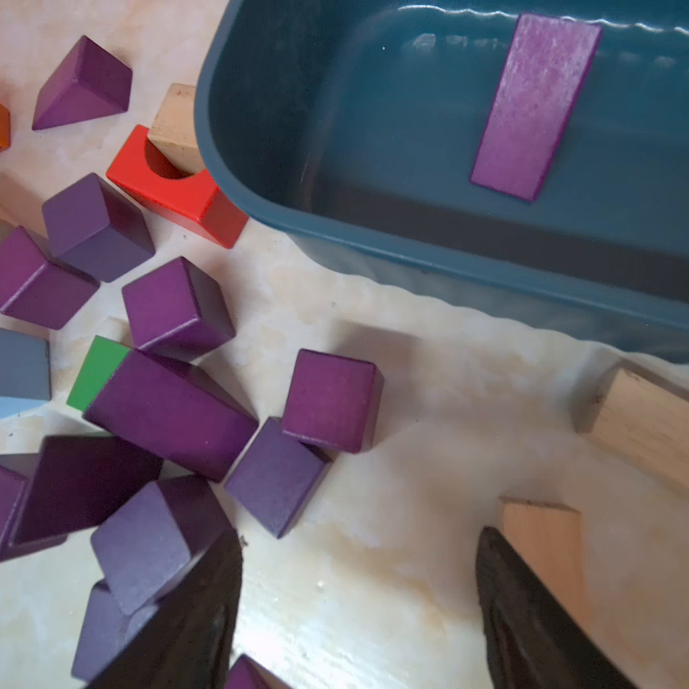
Operator: gripper pushed 1 centimeter where it points... still short of the purple cube at (159, 537)? True or false?
Robot: true
Operator: Along the gripper's forward direction, how far do the fingertips have left to the storage bin at (278, 89)? Roughly is fine.
Robot: Close to 12 centimeters.
Operator: Work out how far the gripper fingertips are from the small wood block at (541, 537). Roughly is fine.
Robot: roughly 7 centimeters
Operator: how much up/down does the arm need to go, in the tool frame, to face the storage bin at (278, 89) straight on
Roughly is fine.
Robot: 10 centimeters up in the wrist view.
Operator: Teleop here — fingers closer to the purple bricks at (170, 410) or the edge cube at (331, 400)?
Robot: Closest is the edge cube.
